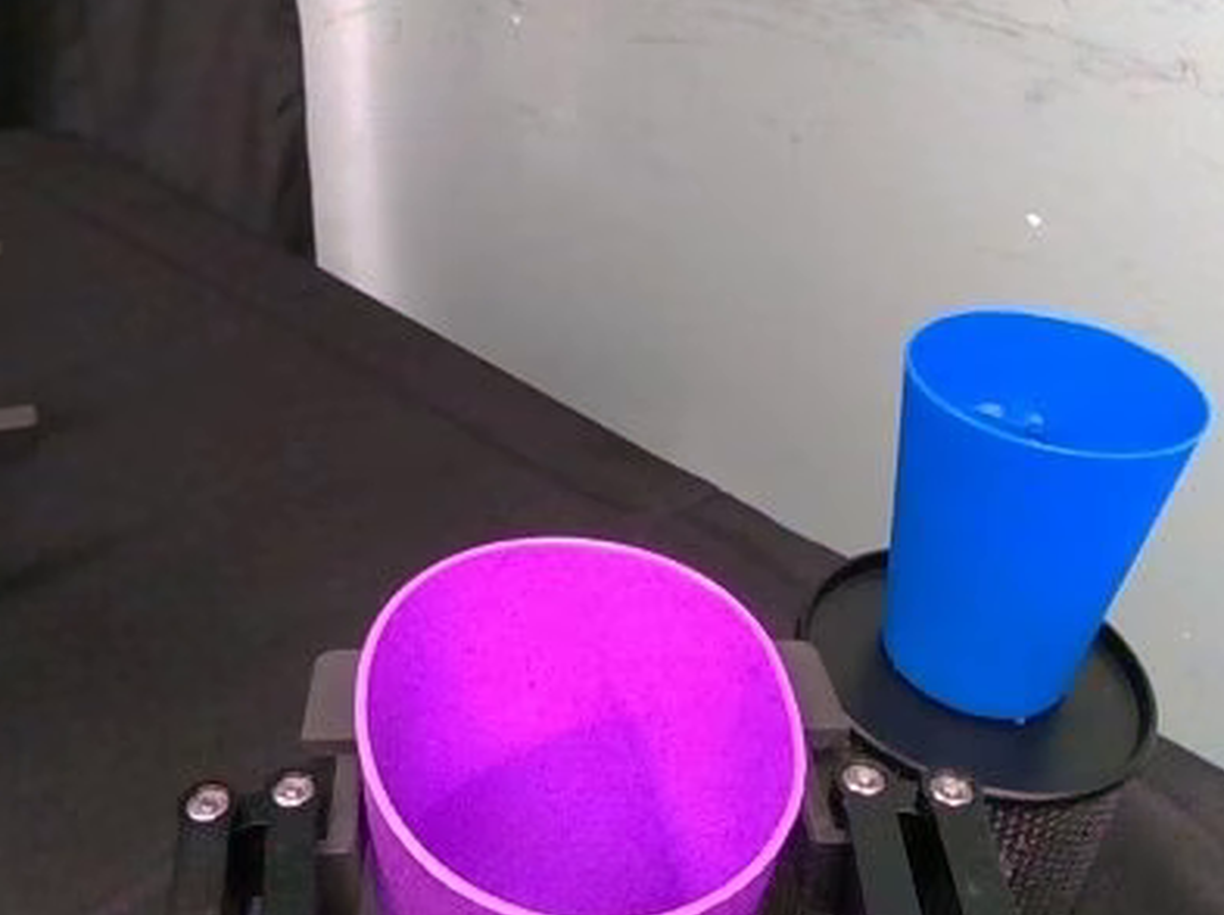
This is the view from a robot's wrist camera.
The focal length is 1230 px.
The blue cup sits 10in from the camera.
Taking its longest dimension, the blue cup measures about 4in.
